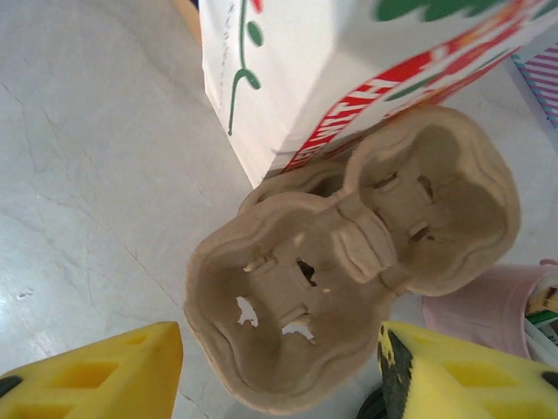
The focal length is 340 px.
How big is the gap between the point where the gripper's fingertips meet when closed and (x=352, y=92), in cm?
9.6

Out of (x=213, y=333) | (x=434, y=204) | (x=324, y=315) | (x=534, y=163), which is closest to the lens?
(x=213, y=333)

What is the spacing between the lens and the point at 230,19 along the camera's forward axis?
163mm

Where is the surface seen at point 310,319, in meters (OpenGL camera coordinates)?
(0.023, -0.071, -0.223)

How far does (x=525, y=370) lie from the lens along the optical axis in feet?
0.210

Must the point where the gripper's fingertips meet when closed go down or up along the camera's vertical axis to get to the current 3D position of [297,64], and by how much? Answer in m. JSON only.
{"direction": "up", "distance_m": 0.089}

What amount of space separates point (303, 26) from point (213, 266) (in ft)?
0.416

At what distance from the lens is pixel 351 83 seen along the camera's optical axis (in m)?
0.124

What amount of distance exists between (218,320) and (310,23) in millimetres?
144

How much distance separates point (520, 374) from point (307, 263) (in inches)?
6.57

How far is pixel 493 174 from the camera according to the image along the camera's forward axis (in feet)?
0.713

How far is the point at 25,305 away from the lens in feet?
0.908

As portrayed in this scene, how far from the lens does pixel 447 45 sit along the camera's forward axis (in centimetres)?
11.9

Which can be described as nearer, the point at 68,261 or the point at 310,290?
the point at 310,290

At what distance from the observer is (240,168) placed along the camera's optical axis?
0.322 metres

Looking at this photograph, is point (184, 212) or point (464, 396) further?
point (184, 212)

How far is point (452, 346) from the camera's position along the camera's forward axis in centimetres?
7.3

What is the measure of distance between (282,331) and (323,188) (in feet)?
0.337

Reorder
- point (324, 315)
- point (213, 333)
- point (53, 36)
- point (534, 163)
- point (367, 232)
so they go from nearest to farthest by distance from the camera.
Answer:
point (213, 333), point (367, 232), point (324, 315), point (53, 36), point (534, 163)

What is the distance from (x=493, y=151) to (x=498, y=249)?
63 millimetres

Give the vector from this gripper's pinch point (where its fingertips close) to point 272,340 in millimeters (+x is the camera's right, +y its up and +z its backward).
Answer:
(-3, -47, -125)

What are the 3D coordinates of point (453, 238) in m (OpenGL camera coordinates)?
(0.120, -0.019, -0.228)

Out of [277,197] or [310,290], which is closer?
[277,197]

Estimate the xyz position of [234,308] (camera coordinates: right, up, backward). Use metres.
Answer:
(-0.024, -0.059, -0.208)

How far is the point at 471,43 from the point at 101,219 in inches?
11.38

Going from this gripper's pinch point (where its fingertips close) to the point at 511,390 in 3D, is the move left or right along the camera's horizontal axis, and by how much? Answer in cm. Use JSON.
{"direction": "right", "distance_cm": 3.9}

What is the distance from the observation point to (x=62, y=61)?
12.12 inches
